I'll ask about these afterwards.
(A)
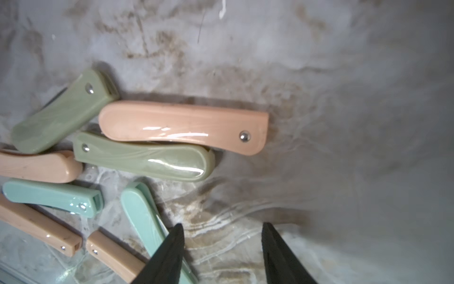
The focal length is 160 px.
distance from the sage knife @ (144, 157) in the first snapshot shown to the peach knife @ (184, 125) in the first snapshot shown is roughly 34 millimetres
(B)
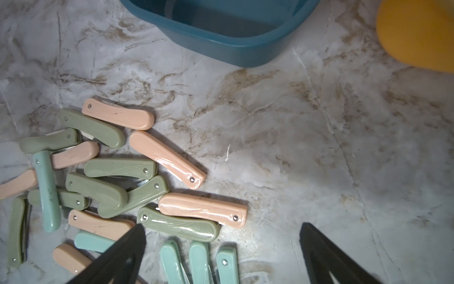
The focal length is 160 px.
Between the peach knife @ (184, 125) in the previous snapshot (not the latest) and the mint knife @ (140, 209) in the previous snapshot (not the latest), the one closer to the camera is the peach knife.
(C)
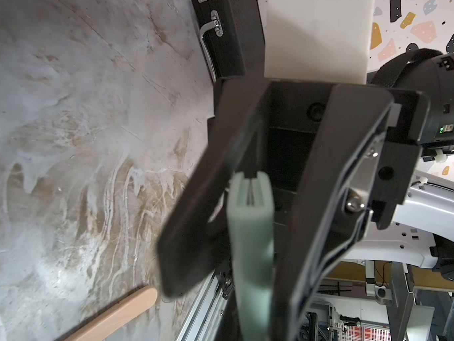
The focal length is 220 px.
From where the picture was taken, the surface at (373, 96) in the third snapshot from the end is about 72 millimetres away.
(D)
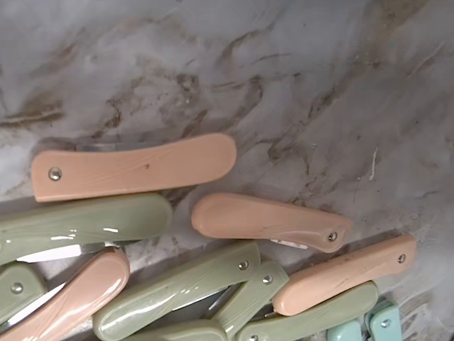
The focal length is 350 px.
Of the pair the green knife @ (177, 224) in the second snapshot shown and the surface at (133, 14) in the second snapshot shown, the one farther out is the green knife @ (177, 224) in the second snapshot shown.
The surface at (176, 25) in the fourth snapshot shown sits 167 millimetres from the camera.
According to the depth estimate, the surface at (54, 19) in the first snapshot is 96 millimetres from the camera.
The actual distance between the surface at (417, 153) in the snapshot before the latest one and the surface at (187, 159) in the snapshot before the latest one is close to 295 millimetres.
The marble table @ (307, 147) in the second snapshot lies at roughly 157 millimetres from the camera.
